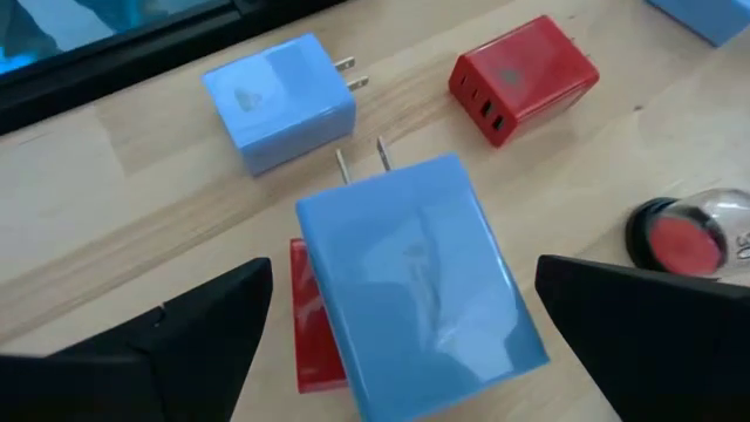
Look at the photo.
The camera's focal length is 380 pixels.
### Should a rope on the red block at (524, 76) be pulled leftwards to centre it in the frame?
yes

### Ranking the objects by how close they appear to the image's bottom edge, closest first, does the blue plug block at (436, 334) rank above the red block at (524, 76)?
yes

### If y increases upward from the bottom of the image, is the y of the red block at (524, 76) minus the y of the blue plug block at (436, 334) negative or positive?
positive

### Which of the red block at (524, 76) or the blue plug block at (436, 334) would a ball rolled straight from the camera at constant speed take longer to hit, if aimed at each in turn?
the red block

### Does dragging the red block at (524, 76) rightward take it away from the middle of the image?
yes

